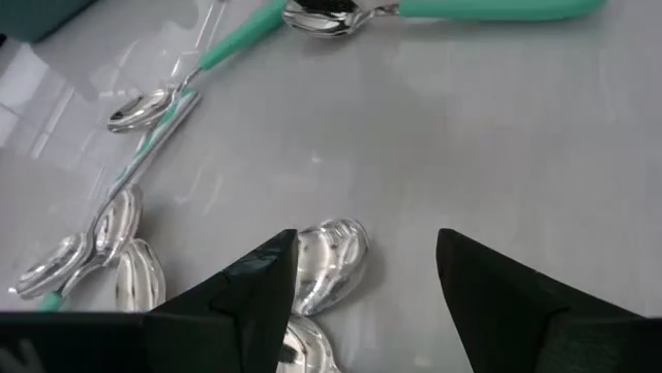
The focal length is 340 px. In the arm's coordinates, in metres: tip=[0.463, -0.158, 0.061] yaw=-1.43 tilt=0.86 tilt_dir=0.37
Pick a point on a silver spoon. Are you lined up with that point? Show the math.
Silver spoon: pixel (334, 244)
Spot straight below the gripper: (387, 284)
Gap right in the picture ≈ -0.019 m
Gap up in the picture ≈ 0.014 m
Picture right, in the arm's axes = (cos(yaw), sin(yaw)) = (cos(-1.43), sin(-1.43)) = (0.140, -0.990)
Picture up, in the arm's axes = (-sin(yaw), cos(yaw)) = (0.990, 0.140)
Move = gap right × picture right + gap up × picture up = -0.019 × (0.140, -0.990) + 0.014 × (0.990, 0.140) = (0.011, 0.021) m
Target = tip + move = (0.463, -0.158) + (0.011, 0.021) = (0.474, -0.137) m
Distance to move = √(0.011² + 0.021²) = 0.024 m
Lined up (within 0.02 m)? 0.024 ≥ 0.02, so no
